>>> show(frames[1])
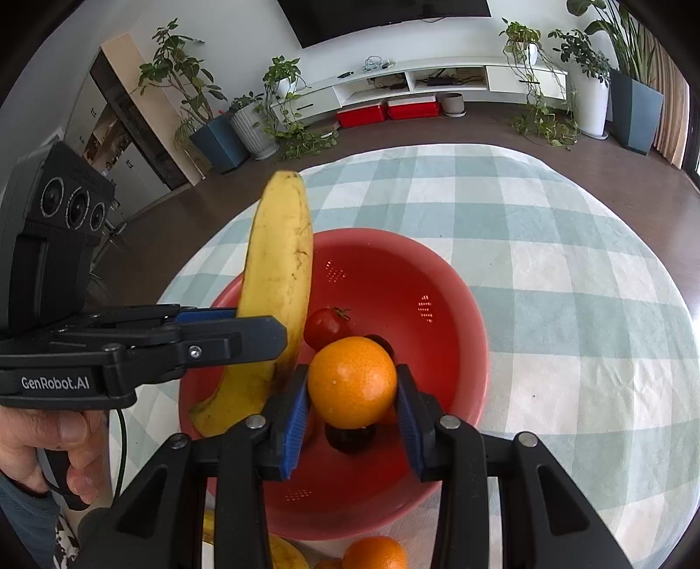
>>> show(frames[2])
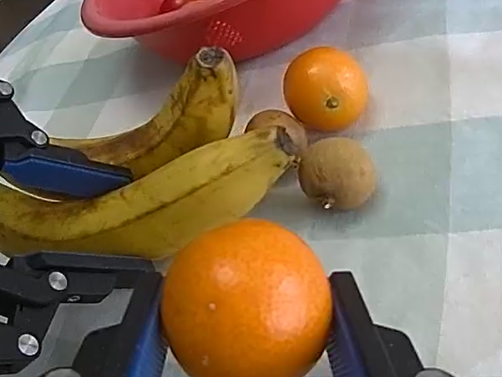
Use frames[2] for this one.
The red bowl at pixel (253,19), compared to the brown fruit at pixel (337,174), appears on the left side in the image.
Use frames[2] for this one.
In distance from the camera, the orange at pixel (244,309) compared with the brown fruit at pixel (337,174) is closer.
